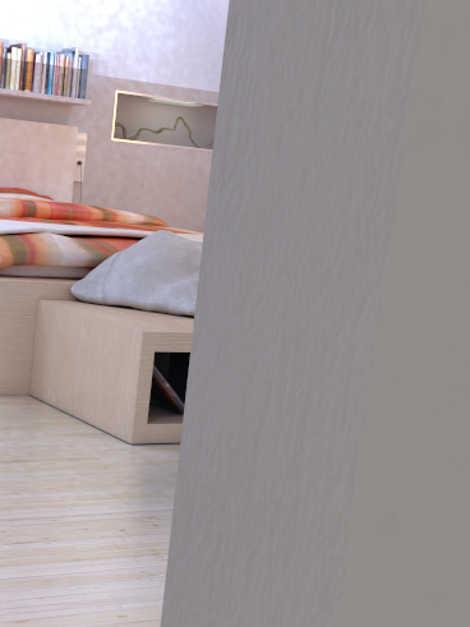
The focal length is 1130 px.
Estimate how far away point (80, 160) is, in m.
6.786
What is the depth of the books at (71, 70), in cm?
655.3
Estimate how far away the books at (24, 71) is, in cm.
641.3
